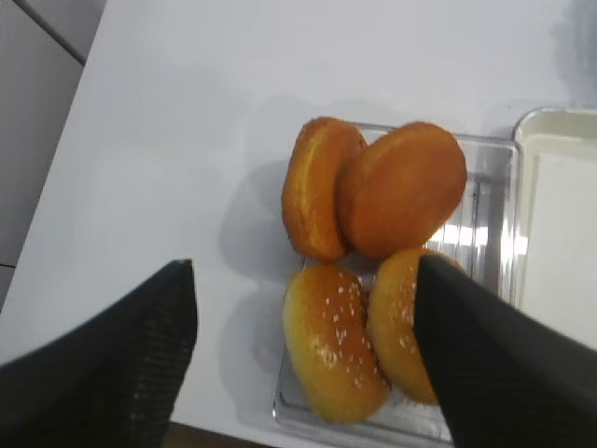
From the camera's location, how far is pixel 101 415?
2.76 inches

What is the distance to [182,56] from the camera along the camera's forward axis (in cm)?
42.0

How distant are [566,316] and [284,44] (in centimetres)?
30.8

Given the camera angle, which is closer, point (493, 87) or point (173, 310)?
point (173, 310)

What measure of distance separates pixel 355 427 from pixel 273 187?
0.609 ft

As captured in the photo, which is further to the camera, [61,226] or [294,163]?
[61,226]

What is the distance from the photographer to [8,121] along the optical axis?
64.7 cm

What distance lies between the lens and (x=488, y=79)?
0.372 metres

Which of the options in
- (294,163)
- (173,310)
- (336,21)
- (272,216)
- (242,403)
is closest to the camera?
(173,310)

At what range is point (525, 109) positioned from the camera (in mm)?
360

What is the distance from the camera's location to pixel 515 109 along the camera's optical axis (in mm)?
361

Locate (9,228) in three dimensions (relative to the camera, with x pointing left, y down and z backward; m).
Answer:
(0.418, 0.036, -0.665)

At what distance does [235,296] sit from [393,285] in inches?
5.24

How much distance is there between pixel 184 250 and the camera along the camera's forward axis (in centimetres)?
36.7

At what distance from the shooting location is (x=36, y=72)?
0.688 metres

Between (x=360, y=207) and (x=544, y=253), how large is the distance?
0.149 m

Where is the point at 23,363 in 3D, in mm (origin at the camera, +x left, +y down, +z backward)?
(43, 25, -71)

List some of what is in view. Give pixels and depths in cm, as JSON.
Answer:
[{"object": "buns", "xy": [396, 308], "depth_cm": 26.6}]
